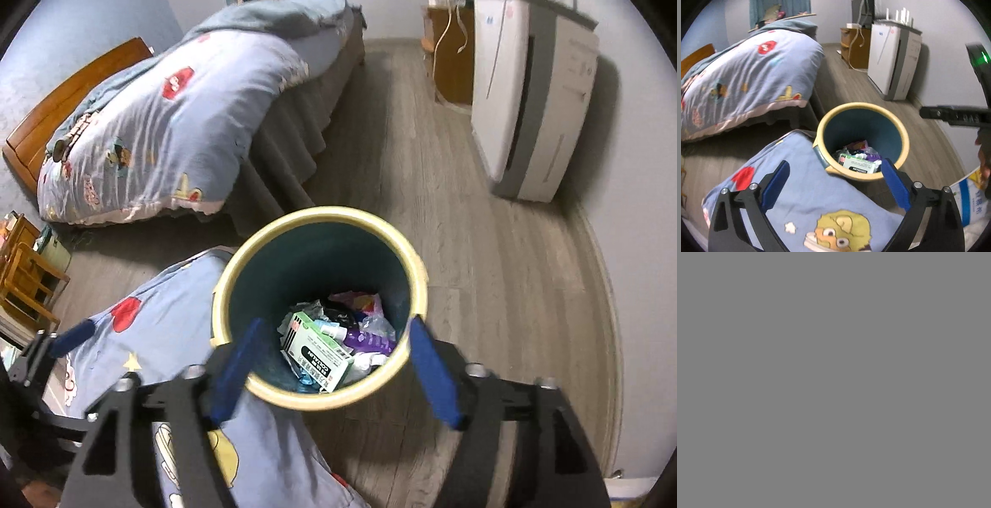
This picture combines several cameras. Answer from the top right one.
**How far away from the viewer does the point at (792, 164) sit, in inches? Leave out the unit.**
11.2

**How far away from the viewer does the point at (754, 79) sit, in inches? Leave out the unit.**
12.7

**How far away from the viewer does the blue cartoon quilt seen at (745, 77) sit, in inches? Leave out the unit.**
12.7

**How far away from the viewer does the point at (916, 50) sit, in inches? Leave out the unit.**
21.4

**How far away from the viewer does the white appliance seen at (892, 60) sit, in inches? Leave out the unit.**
24.3

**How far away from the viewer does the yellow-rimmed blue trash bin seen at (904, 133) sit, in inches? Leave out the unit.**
12.2

